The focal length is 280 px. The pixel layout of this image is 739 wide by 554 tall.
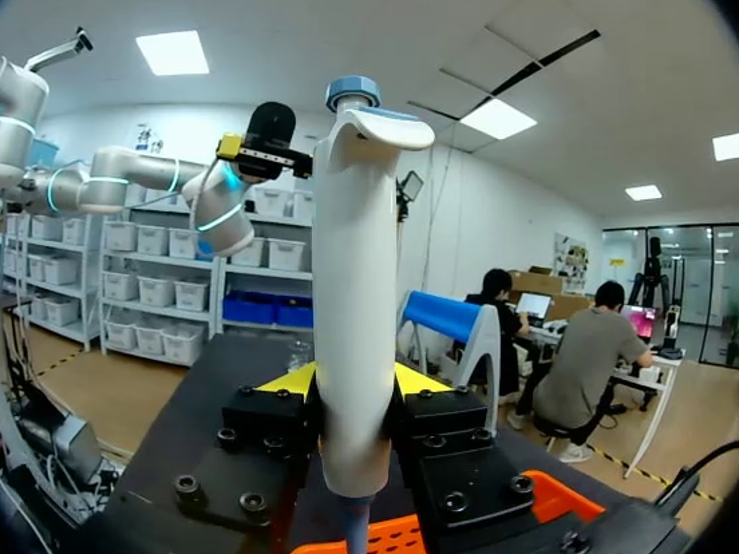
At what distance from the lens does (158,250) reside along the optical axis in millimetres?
1823

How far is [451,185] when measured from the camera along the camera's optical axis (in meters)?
3.145

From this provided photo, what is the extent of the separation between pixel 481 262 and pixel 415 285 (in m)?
0.967

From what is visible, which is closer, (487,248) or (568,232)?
(487,248)

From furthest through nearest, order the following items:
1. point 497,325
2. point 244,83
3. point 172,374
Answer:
1. point 244,83
2. point 172,374
3. point 497,325

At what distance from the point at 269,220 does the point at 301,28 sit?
4.916 ft

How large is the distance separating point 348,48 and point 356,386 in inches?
89.30

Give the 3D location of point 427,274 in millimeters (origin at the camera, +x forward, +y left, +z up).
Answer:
(3090, -644, 20)

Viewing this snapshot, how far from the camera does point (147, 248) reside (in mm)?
1782

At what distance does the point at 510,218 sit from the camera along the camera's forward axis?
3.470 m

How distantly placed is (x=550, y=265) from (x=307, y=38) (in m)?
4.346

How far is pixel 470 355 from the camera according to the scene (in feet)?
1.384

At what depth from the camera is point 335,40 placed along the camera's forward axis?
148.2 cm

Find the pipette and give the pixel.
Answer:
(358,313)

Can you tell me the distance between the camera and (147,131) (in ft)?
6.688

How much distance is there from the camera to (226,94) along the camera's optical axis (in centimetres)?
213.6

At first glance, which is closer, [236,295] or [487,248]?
[236,295]

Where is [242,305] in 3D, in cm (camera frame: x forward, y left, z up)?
(200.2, 96.2, -22.8)
